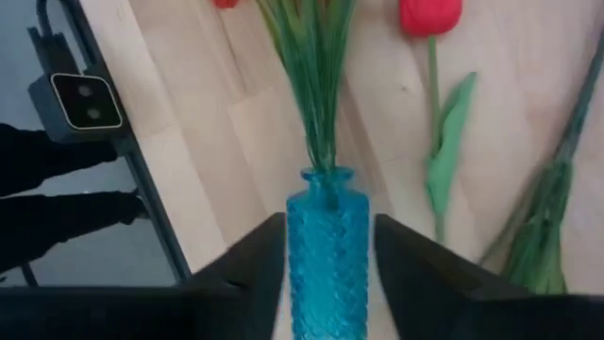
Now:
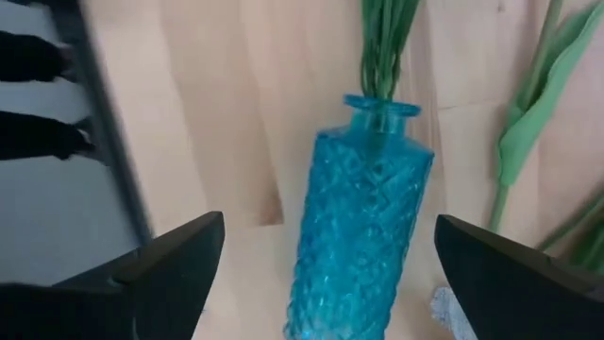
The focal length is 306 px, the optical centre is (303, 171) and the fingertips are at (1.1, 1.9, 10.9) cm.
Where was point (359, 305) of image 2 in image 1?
[341, 308]
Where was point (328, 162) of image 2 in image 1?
[298, 211]
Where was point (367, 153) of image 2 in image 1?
[324, 203]
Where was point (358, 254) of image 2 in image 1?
[332, 269]
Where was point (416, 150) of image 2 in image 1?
[358, 196]
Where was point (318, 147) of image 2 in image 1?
[289, 205]
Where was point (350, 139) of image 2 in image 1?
[310, 198]
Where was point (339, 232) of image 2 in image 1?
[316, 258]
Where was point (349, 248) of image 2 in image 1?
[326, 267]
